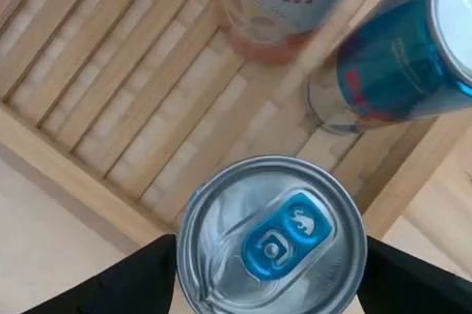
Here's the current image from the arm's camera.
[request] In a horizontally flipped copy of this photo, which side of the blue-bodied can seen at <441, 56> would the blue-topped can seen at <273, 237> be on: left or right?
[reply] Right
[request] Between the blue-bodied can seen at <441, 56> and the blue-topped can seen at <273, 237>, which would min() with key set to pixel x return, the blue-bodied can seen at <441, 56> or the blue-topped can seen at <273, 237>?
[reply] The blue-topped can
